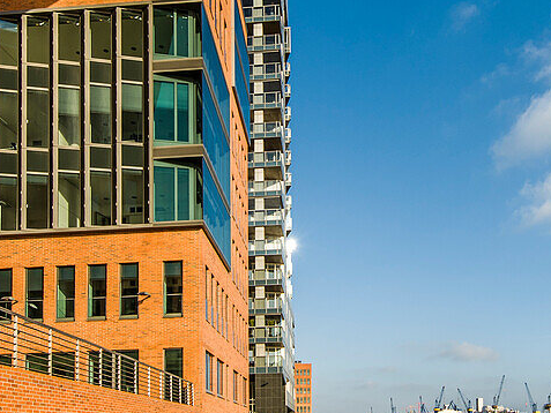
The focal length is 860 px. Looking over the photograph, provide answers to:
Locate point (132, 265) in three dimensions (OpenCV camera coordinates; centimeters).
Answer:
(-492, 206, 3054)

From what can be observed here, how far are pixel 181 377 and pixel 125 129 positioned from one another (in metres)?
9.07

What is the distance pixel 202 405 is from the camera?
30.5m

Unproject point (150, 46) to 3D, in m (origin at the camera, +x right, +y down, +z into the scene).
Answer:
(-4.46, -5.78, 31.66)

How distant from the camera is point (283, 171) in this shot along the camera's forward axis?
3111 inches

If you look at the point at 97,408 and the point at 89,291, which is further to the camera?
the point at 89,291

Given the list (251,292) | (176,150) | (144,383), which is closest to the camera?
(144,383)

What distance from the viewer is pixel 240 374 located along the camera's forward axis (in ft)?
154

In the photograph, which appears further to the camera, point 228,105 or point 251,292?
point 251,292

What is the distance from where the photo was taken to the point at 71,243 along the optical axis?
101 feet

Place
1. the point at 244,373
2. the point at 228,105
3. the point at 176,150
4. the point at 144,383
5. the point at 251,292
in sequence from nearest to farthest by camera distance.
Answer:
1. the point at 144,383
2. the point at 176,150
3. the point at 228,105
4. the point at 244,373
5. the point at 251,292

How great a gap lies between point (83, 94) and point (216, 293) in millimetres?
9640

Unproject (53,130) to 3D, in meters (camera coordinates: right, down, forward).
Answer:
(-7.89, -2.72, 31.78)

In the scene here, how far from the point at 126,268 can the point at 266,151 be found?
160 feet

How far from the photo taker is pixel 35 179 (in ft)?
104

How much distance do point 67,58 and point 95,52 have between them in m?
1.07

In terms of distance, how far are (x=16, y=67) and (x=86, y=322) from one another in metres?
9.72

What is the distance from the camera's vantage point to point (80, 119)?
105 feet

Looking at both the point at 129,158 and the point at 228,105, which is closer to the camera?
the point at 129,158

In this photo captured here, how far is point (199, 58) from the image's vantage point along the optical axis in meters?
31.6

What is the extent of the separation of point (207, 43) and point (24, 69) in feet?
21.9

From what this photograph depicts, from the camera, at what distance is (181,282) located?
30308 mm

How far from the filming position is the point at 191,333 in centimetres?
3041
